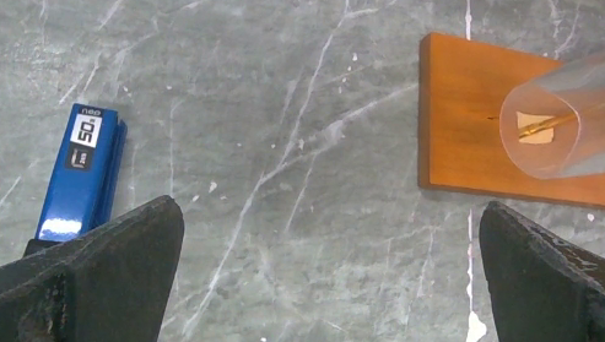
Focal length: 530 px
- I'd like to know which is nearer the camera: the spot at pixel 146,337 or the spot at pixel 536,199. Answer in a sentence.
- Looking at the spot at pixel 146,337 and the spot at pixel 536,199, the camera sits closer to the spot at pixel 146,337.
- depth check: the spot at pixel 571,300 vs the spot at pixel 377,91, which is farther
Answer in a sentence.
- Comparing the spot at pixel 571,300 with the spot at pixel 377,91, the object at greater depth is the spot at pixel 377,91.
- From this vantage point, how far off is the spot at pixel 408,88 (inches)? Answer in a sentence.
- The photo places the spot at pixel 408,88 at a depth of 15.9 inches.
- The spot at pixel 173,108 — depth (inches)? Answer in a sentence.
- The spot at pixel 173,108 appears at a camera distance of 13.9 inches.
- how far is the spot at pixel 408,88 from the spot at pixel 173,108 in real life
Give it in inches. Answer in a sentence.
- The 3D distance between the spot at pixel 173,108 and the spot at pixel 408,88 comes to 6.9 inches.
